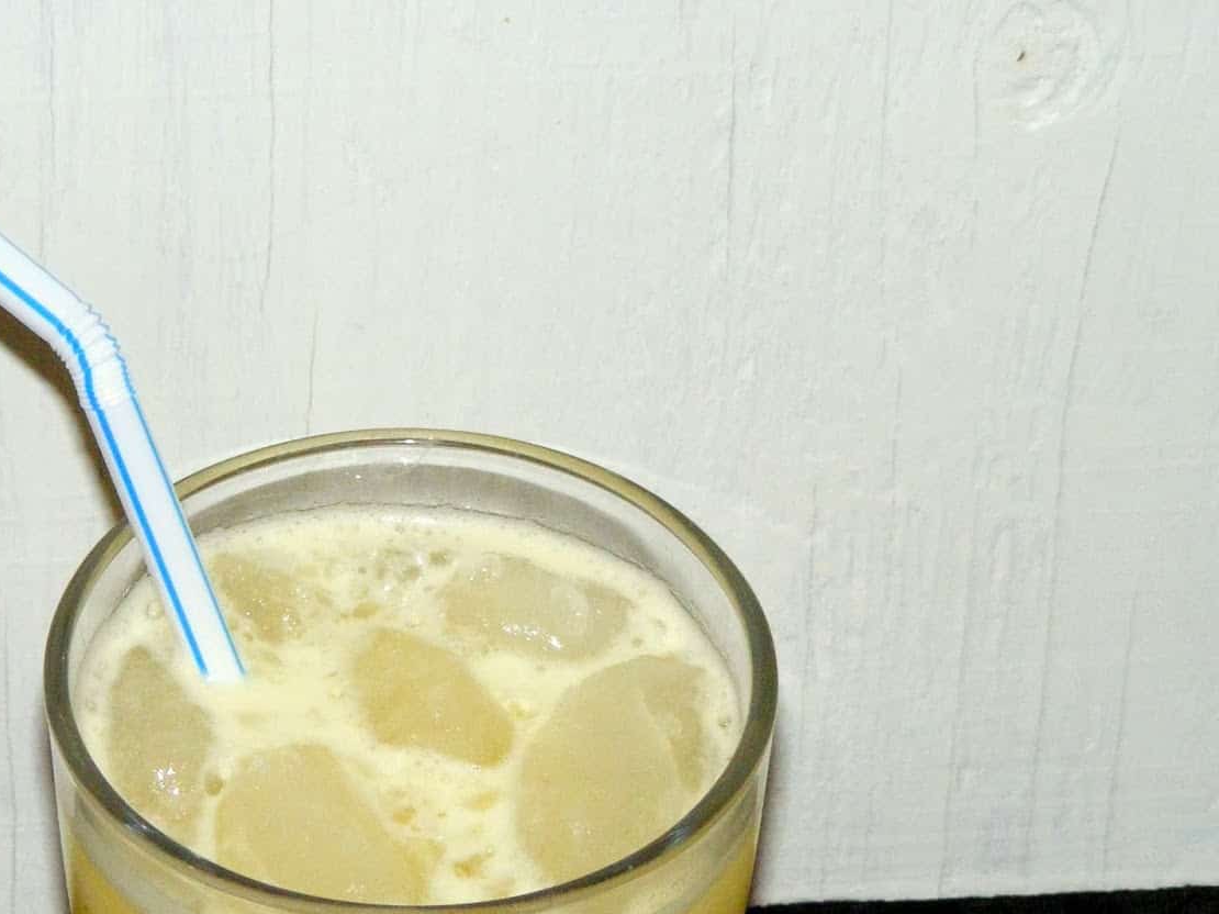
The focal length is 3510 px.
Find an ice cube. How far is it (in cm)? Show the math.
Location: (597, 777)
Endpoints: (560, 881), (639, 661)
Size in the image = √((639 − 560)² + (881 − 661)²) = 234 px
True size ≈ 2.5 cm
Depth = focal length × true size ÷ size in the image = 3510 × 2.5 ÷ 234 = 37.5 cm
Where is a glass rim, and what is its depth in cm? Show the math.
Location: (463, 909)
Endpoints: (47, 698), (775, 682)
Size in the image = √((775 − 47)² + (698 − 682)²) = 728 px
True size ≈ 7.8 cm
Depth = focal length × true size ÷ size in the image = 3510 × 7.8 ÷ 728 = 37.6 cm
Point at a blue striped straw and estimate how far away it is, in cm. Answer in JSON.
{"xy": [58, 334], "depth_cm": 39.4}
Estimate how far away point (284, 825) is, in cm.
37.6
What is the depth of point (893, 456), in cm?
46.0
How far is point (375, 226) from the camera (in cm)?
43.3
